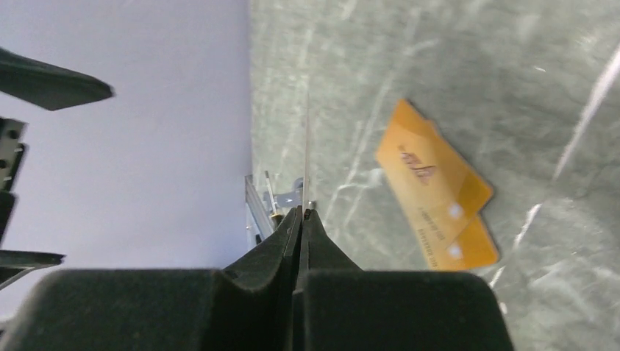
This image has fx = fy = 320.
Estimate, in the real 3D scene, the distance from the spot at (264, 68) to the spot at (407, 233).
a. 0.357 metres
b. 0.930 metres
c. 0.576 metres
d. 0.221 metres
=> a.
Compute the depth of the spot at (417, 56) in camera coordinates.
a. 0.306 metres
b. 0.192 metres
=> b.
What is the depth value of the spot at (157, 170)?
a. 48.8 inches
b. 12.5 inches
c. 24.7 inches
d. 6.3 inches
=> c.
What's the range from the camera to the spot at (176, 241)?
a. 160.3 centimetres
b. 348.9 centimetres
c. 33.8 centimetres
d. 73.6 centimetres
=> d.
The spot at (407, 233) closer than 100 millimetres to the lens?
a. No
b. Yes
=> a.
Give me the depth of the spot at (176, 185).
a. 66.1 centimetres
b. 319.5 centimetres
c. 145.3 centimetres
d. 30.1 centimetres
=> a.
